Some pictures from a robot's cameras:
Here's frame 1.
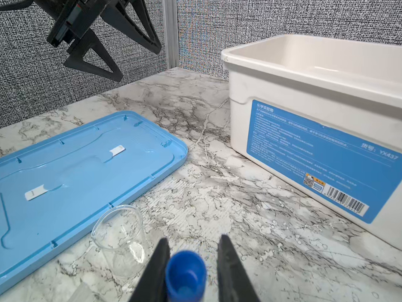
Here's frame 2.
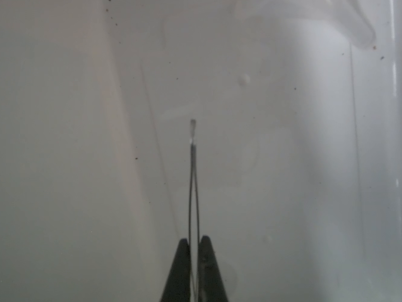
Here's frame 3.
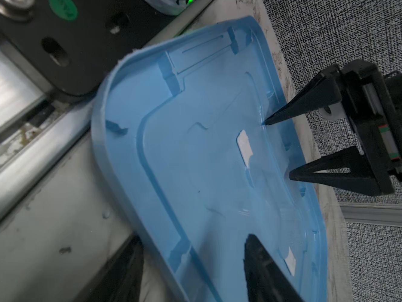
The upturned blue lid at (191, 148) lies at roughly 12.5 cm from the camera.
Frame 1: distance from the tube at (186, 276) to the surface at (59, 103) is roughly 69.8 cm
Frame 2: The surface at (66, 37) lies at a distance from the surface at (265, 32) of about 13.9 cm.
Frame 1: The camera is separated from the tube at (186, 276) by 7.9 cm.
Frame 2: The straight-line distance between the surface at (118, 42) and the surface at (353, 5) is 15.2 cm.
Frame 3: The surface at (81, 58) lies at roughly 7.6 cm from the camera.
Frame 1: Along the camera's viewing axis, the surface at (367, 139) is 22.3 cm out.
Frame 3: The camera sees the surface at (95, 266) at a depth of 7.9 cm.
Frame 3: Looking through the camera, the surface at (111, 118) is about 8.6 cm away.
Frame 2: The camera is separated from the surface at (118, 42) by 13.4 cm.
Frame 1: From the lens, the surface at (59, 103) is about 59.4 cm away.
